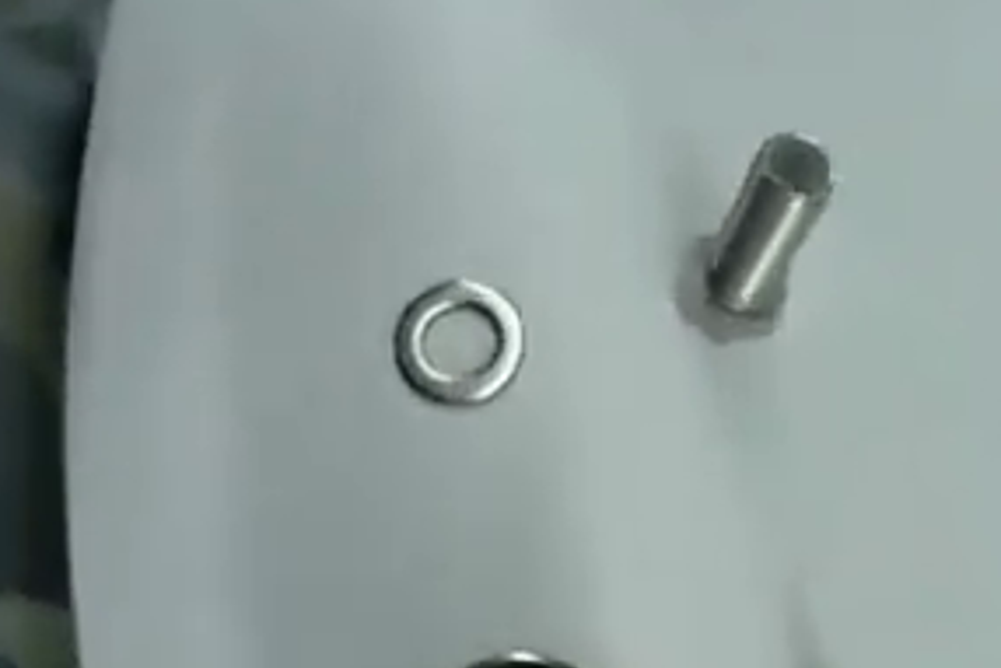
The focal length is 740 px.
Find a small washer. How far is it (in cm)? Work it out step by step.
Pixel: (470, 389)
Opposite edges: (397, 342), (523, 342)
Span in the image = 523 − 397 = 126 px
Actual span ≈ 3.6 cm
Depth = focal length × actual span ÷ span in the image = 740 × 3.6 ÷ 126 = 21.1 cm
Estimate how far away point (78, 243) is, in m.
0.230
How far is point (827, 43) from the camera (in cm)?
23.7
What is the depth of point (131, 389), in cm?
21.3
